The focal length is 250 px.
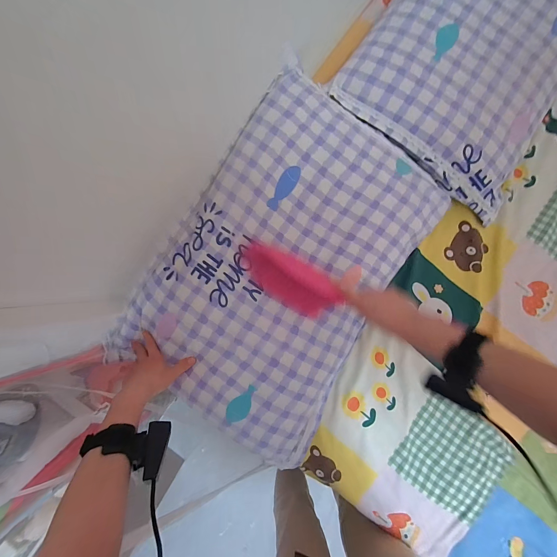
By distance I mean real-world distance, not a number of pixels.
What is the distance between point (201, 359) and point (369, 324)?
352 millimetres

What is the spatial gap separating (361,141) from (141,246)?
0.459 meters

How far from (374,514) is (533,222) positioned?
721mm

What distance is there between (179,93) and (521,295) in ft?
2.593

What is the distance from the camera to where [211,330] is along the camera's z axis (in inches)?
18.72

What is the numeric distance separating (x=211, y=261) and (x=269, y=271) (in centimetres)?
11.2

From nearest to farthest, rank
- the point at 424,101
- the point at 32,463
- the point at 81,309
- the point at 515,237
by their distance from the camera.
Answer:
the point at 32,463 < the point at 81,309 < the point at 424,101 < the point at 515,237

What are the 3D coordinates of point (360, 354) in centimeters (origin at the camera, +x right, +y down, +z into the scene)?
(17.7, 16.4, 54.7)

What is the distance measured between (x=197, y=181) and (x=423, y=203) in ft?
1.460

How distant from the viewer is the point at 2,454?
385 mm

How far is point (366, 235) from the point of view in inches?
19.29

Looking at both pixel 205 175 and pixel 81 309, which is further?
pixel 205 175

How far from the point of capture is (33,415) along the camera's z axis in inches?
16.43

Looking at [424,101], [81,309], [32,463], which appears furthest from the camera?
[424,101]

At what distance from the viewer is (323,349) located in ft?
1.634

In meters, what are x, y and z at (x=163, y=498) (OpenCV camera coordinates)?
(-0.447, 0.853, 0.982)

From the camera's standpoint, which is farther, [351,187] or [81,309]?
[351,187]

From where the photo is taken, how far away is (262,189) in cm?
48.5

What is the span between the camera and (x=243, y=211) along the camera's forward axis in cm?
49.0

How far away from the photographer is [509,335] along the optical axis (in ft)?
1.791

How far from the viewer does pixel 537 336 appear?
1.827 feet

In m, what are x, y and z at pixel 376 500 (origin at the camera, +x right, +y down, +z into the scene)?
(0.211, 0.478, 0.543)
